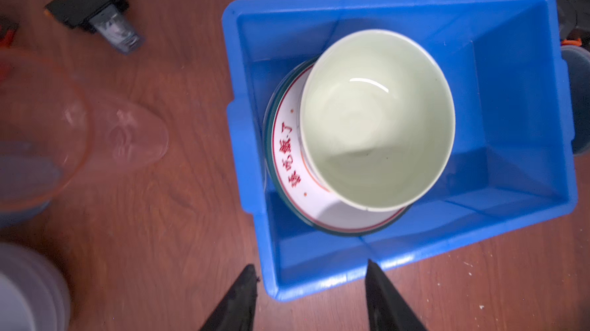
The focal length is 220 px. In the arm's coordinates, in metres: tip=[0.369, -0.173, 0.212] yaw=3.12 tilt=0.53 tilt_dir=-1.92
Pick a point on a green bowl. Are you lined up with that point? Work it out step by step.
Green bowl: at (377, 122)
Going straight down, the gripper lands at: (285, 200)
Error right in the picture: about 0.100 m
Error up in the picture: about 0.079 m
Picture right, in the arm's axes = (cos(yaw), sin(yaw)) = (cos(3.12), sin(3.12)) = (-1.000, 0.022)
Picture up, in the arm's axes = (-sin(yaw), cos(yaw)) = (-0.022, -1.000)
Move = error right * picture right + error up * picture up = 0.100 * (-1.000, 0.022) + 0.079 * (-0.022, -1.000) = (-0.102, -0.077) m
Goal = tip + move = (0.369, -0.173) + (-0.102, -0.077) = (0.267, -0.250) m
Distance to move = sqrt((-0.102)^2 + (-0.077)^2) = 0.128 m
Lined up (within 0.02 m)? 0.128 >= 0.02, so no
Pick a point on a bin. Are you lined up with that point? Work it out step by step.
Bin: at (516, 77)
Going straight down, the gripper lands at: (285, 200)
Error right in the picture: about 0.307 m
Error up in the picture: about 0.141 m
Picture right, in the arm's axes = (cos(yaw), sin(yaw)) = (cos(3.12), sin(3.12)) = (-1.000, 0.022)
Picture up, in the arm's axes = (-sin(yaw), cos(yaw)) = (-0.022, -1.000)
Move = error right * picture right + error up * picture up = 0.307 * (-1.000, 0.022) + 0.141 * (-0.022, -1.000) = (-0.310, -0.134) m
Goal = tip + move = (0.369, -0.173) + (-0.310, -0.134) = (0.059, -0.307) m
Distance to move = sqrt((-0.310)^2 + (-0.134)^2) = 0.338 m
Lined up (within 0.02 m)? 0.338 >= 0.02, so no
